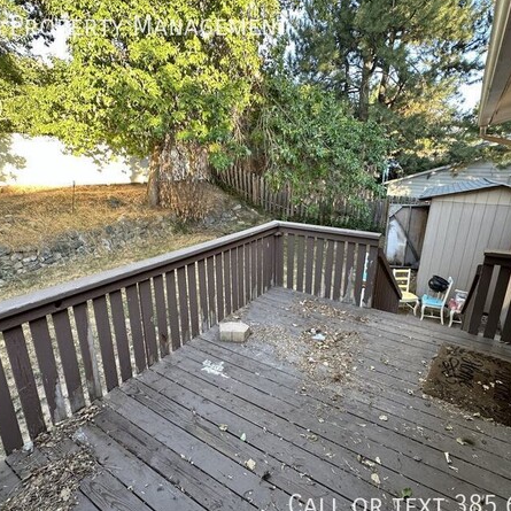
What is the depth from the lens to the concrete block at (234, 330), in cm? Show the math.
Edge pixels: (218, 331), (250, 331)
Actual size across the view ~ 27.7 cm
Size in pixels = 250 - 218 = 32 px
Focal length ~ 320 px
Depth = focal length * actual size / size in pixels = 320 * 27.7 / 32 = 277.0 cm
